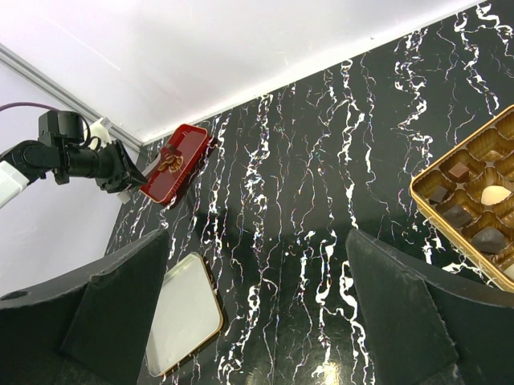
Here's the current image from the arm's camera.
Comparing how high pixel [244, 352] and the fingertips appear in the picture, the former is lower.
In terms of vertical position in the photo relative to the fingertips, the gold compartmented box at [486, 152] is further up.
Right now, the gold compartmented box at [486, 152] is 0.418 m from the gripper tips.
